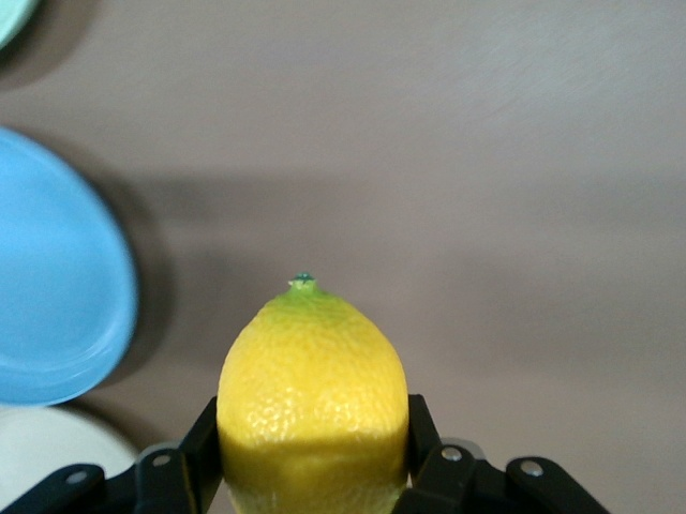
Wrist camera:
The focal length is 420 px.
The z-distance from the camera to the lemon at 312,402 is 109 mm.
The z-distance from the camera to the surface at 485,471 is 111 mm.
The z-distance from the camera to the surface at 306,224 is 268 mm.
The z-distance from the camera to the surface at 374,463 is 112 mm.
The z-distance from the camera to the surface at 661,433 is 302 mm.
